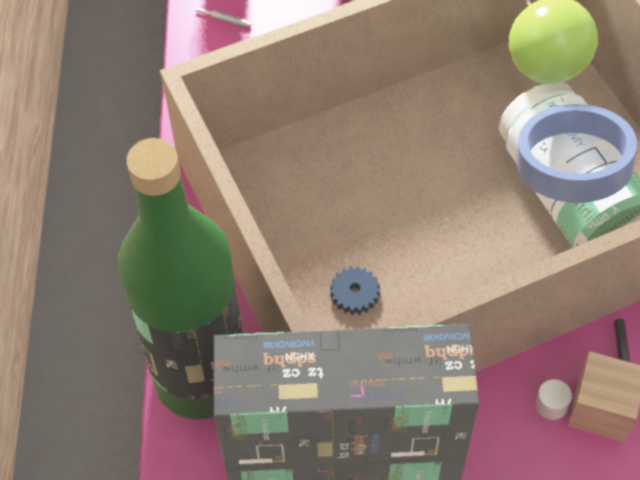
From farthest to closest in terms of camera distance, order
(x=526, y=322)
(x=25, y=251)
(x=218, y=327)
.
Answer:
(x=25, y=251)
(x=526, y=322)
(x=218, y=327)

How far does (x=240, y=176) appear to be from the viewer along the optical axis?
108.6 cm

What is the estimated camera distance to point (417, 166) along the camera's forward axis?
3.574 ft

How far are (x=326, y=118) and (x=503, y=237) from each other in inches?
7.77

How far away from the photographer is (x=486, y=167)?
3.569 ft

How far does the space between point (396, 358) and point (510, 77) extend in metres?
0.444

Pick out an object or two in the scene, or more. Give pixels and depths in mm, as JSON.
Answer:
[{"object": "box", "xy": [346, 403], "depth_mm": 763}, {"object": "block", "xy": [606, 397], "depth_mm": 926}]

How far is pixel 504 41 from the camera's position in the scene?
1159 mm

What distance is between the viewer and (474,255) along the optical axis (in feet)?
3.415

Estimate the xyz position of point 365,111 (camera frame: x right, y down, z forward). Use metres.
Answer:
(0.041, -0.117, 1.122)

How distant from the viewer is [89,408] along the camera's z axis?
1.956 meters

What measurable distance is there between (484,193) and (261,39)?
235 mm

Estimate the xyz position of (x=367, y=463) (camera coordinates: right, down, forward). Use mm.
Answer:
(32, 152, 840)

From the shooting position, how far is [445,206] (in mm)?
1067

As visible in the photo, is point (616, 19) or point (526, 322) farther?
point (616, 19)

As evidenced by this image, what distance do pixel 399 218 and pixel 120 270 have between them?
314 millimetres

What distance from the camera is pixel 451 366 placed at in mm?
775
